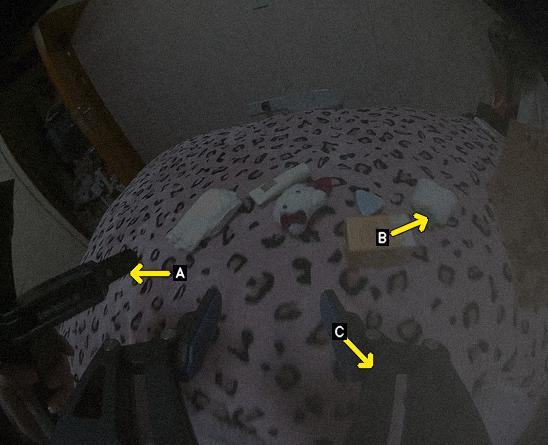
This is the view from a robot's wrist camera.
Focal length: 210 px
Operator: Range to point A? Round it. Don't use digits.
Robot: fourteen inches
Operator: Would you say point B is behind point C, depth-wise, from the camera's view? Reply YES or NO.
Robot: YES
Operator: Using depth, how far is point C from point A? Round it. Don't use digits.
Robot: seventeen inches
